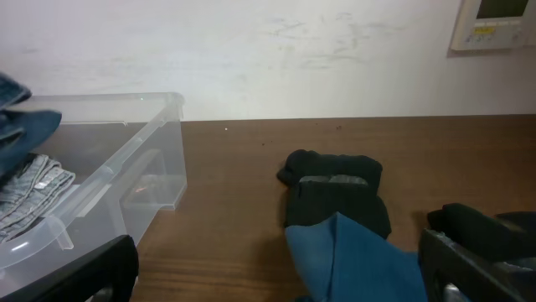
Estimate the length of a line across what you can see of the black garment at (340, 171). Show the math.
True span ≈ 13.7 cm
Edges: (285, 166), (380, 176)
Span in pixels = sqrt((380 - 285)^2 + (176 - 166)^2) = 96 px
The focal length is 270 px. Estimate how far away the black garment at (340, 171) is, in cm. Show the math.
Distance from the camera = focal length * true span / span in pixels = 270 * 13.7 / 96 = 38.5 cm
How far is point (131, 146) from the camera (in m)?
0.25
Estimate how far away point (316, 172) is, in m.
0.39
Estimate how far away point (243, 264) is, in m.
0.29
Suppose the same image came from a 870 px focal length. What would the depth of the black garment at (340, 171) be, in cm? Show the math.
Distance from the camera = focal length * true span / span in pixels = 870 * 13.7 / 96 = 124.2 cm
